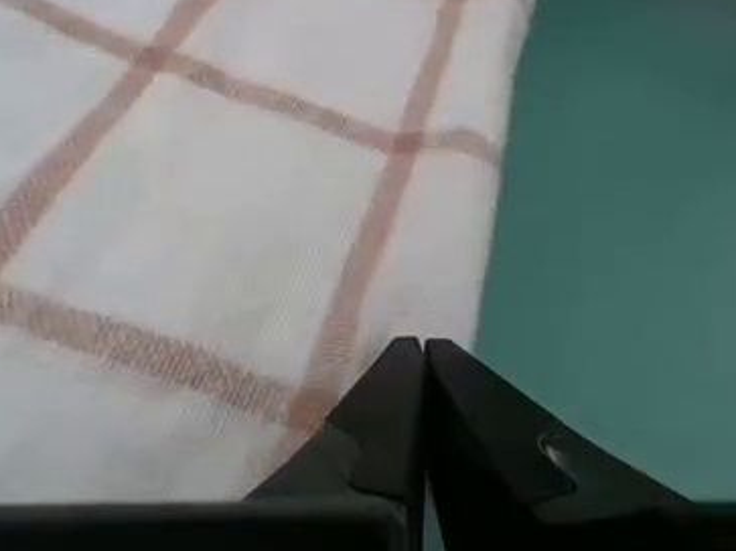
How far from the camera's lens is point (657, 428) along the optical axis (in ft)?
0.461

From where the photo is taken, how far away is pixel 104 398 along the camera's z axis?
113 mm

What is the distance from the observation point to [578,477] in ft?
0.207

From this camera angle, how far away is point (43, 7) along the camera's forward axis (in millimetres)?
160

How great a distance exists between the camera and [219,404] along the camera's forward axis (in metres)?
0.115

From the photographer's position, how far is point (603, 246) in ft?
0.538

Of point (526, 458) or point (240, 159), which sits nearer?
point (526, 458)

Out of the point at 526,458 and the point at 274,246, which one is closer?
the point at 526,458

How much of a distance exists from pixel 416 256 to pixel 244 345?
0.139 ft

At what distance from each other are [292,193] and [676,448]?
98mm

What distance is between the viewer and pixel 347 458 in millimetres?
67

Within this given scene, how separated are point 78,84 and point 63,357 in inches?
2.74

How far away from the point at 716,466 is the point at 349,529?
0.428 feet

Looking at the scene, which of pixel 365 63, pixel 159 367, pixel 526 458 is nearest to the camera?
pixel 526 458

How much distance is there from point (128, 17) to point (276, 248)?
7.8 cm

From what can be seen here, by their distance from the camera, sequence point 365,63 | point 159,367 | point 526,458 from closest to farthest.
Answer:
point 526,458 < point 159,367 < point 365,63

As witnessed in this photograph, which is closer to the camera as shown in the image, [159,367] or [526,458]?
[526,458]

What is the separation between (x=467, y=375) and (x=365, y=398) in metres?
0.016

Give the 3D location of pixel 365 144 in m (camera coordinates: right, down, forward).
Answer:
(-0.001, -0.032, 0.158)

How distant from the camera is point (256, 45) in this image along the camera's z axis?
0.167 metres

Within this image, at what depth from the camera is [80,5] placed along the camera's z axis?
162 mm

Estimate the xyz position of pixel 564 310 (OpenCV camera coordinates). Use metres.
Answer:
(0.045, 0.008, 0.152)

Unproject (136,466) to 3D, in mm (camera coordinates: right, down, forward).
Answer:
(-38, 31, 107)
